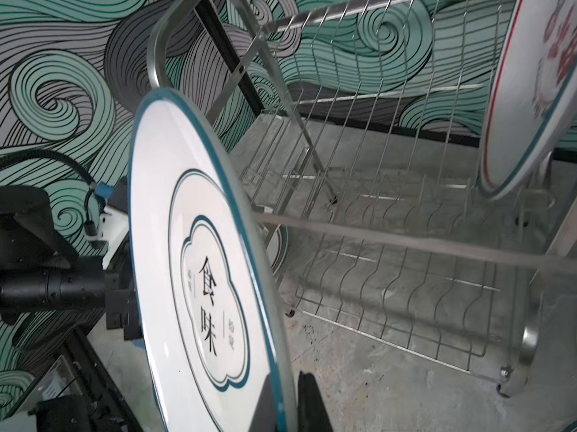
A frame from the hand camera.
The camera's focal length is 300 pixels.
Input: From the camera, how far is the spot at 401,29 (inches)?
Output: 20.4 in
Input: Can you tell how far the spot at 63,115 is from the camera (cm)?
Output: 59.6 cm
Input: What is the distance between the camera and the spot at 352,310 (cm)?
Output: 47.8 cm
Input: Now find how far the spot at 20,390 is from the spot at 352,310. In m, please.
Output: 0.766 m
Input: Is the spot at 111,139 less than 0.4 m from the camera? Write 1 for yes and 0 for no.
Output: 0
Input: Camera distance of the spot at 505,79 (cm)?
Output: 23.1 cm
